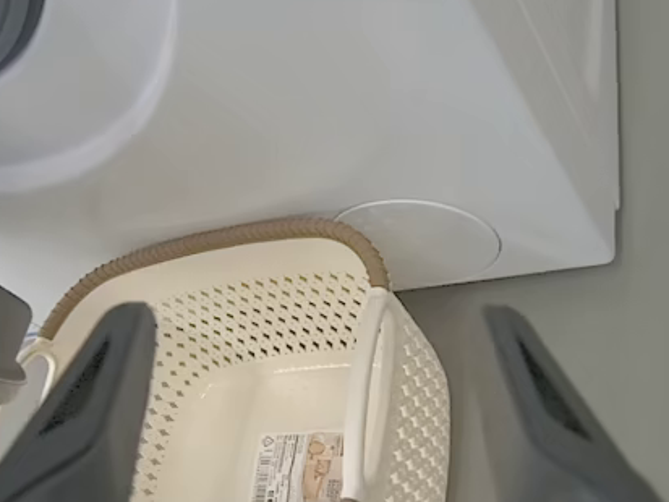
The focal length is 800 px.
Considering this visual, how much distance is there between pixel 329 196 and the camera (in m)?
0.47

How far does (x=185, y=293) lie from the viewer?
580 mm

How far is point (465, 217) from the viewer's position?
1.565 ft

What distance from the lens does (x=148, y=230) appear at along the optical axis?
21.39 inches

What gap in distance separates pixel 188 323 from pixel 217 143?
20.5 centimetres

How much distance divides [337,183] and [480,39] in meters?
0.14

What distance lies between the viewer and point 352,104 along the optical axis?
401 mm

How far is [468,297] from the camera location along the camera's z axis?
0.56 meters

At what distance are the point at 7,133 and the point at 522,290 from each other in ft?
1.17

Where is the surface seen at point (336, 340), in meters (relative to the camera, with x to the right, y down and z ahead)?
(0.001, 0.066, 0.580)

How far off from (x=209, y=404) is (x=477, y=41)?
1.313ft

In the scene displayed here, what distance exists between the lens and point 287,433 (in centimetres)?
59.2

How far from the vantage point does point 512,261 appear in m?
0.51

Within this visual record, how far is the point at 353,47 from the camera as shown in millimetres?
367

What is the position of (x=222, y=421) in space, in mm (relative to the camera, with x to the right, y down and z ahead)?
(-90, 138, 632)

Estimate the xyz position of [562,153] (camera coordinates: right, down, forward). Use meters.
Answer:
(0.121, -0.052, 0.430)
